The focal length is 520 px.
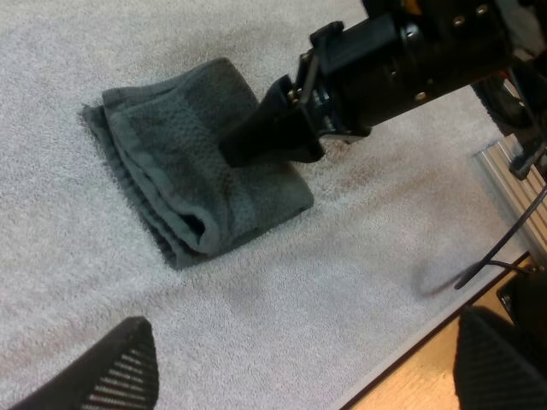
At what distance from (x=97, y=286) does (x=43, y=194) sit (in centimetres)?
7.7

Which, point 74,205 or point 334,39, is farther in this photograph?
point 74,205

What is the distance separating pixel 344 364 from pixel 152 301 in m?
0.17

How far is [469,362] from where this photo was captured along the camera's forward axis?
0.10 metres

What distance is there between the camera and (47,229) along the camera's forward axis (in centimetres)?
36.5

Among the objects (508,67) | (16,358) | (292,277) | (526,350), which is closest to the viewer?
(526,350)

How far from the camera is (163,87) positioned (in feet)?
1.45

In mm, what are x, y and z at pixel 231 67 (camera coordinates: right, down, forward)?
(-47, -128, 456)

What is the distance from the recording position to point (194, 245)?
396 millimetres

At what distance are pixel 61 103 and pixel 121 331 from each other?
36.0cm

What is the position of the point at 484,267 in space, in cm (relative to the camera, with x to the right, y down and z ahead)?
(21.0, 5.6, 55.1)

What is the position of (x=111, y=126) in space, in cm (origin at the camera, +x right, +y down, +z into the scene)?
(-13.5, -6.8, 40.8)

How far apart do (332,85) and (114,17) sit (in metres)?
0.25

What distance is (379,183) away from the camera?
526 millimetres

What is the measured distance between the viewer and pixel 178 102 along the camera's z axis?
0.43m

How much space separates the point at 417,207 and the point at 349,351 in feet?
0.58

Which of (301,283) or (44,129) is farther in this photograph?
(301,283)

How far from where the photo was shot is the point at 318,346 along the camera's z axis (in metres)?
0.43

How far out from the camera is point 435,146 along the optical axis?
1.929 feet

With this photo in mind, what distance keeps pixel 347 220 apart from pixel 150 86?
21.1 centimetres

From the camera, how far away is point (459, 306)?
0.51 meters

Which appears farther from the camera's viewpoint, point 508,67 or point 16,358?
point 16,358

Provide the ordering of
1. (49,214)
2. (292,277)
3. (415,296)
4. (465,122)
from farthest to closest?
1. (465,122)
2. (415,296)
3. (292,277)
4. (49,214)
